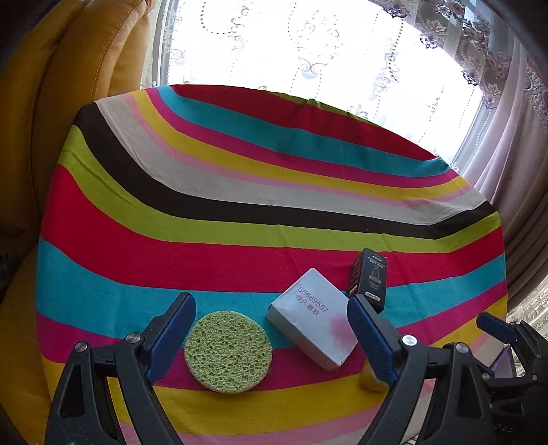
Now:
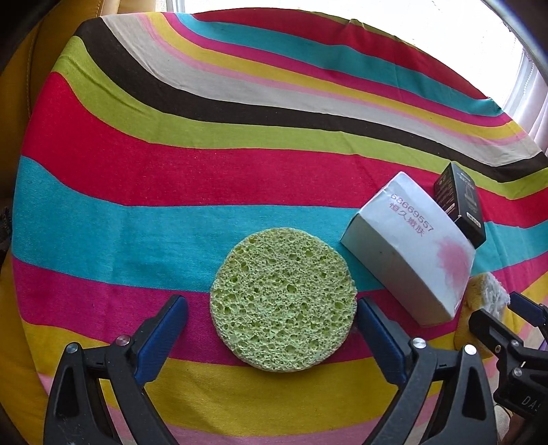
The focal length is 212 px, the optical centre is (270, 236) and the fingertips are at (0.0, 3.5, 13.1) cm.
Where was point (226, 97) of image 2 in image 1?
[191, 191]
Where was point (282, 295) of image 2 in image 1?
[226, 350]
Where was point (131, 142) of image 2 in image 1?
[122, 231]
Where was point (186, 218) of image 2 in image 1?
[164, 297]
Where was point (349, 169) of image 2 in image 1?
[279, 261]
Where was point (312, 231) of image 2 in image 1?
[246, 311]
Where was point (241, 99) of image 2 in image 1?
[203, 192]
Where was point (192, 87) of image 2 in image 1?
[166, 179]
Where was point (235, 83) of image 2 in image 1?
[199, 173]
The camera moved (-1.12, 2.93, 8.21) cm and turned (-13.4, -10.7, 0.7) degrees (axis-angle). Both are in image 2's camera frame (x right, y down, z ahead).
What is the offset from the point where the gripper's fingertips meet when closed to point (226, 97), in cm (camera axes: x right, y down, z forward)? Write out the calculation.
Match in image 1: (191, 191)
Lens distortion: too large to triangulate
Depth ≈ 21.5 cm
Right of the camera ≈ -5.4 cm
Down from the camera ≈ -17.1 cm
From the fingertips = (right, down, depth) − fingertips = (-5.4, -17.1, 21.5) − (0.0, 3.5, 13.1) = (-5.4, -20.6, 8.4) cm
Between the fingers? no
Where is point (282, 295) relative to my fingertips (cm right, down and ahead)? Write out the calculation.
Match in image 1: (226, 350)
Lens distortion: too large to triangulate
Depth ≈ 10.4 cm
Right of the camera = (x − centre x) × depth ÷ focal length = (282 − 270) × 10.4 ÷ 212 = 0.6 cm
Down from the camera = (y − centre y) × depth ÷ focal length = (295 − 236) × 10.4 ÷ 212 = 2.9 cm
From the fingertips = (right, down, depth) − fingertips = (0.6, 2.9, 10.4) − (0.0, 3.5, 13.1) = (0.6, -0.6, -2.7) cm
Between the fingers? maybe
